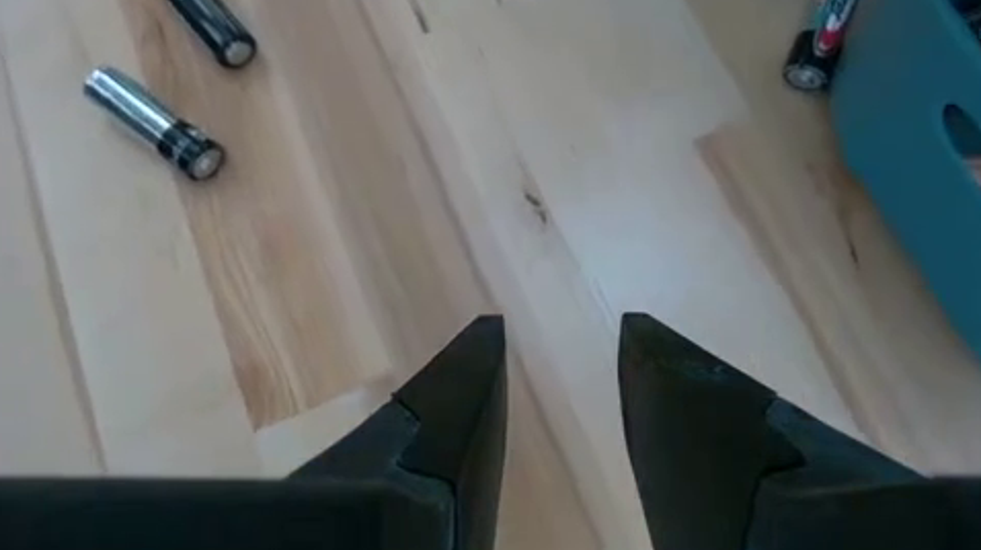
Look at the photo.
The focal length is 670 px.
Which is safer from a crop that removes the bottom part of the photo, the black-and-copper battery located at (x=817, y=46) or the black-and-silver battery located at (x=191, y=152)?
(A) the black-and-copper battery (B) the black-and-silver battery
A
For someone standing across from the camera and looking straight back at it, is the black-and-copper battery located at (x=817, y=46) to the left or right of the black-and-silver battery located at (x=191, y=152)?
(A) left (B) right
A
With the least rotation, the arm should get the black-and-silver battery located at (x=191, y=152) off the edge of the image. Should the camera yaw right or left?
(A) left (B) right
B
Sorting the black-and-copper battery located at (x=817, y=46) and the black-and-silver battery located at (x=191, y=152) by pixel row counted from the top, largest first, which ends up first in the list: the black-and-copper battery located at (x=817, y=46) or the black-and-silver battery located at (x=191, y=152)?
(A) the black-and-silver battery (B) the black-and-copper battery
A
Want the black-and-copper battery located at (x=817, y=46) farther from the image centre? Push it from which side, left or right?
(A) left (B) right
A
